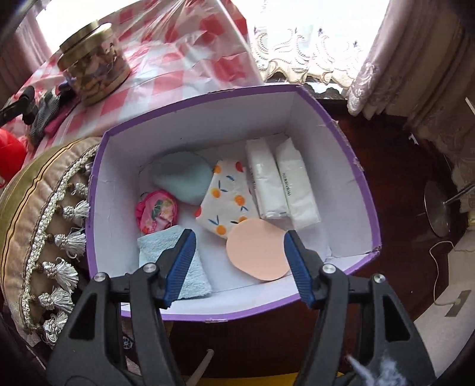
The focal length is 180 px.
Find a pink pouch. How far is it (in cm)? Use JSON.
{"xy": [157, 212], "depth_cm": 25.3}
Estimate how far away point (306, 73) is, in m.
0.812
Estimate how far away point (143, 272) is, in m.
0.069
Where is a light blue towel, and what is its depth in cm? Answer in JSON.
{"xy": [194, 278], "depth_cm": 20.8}
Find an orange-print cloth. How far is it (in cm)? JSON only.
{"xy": [229, 199], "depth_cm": 25.6}
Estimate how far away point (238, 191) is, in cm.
26.8
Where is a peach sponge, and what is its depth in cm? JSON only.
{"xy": [257, 252], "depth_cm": 23.7}
